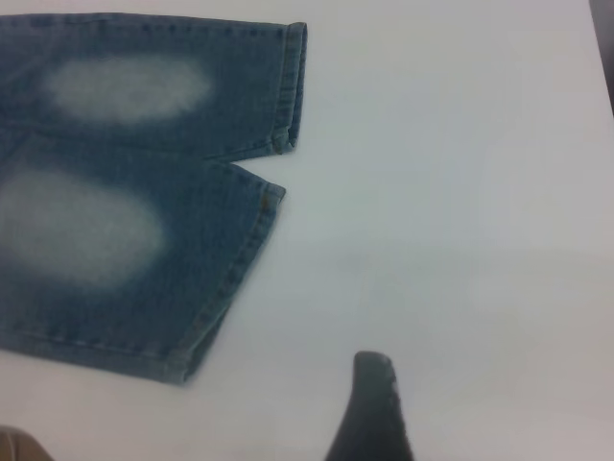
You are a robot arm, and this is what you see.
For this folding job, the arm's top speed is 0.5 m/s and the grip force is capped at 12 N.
Find the depth of point (288, 61). Round it. Tell me briefly.
=> The depth is 60 centimetres.
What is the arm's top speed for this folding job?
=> The arm's top speed is 0.5 m/s.
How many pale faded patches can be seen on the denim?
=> There are two pale faded patches.
At what distance from the camera does the leg hem seen at (238, 279) appear? Round it. Tell me briefly.
=> Around 47 centimetres.
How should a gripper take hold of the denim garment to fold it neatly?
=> Pinch a leg by its hemmed edge, lift it gently and lay it over the other leg, keeping the fabric flat.
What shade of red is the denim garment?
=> It's blue, not red.
Let me know the depth of point (599, 328). Round it. Tell me briefly.
=> The camera is 43 centimetres from point (599, 328).
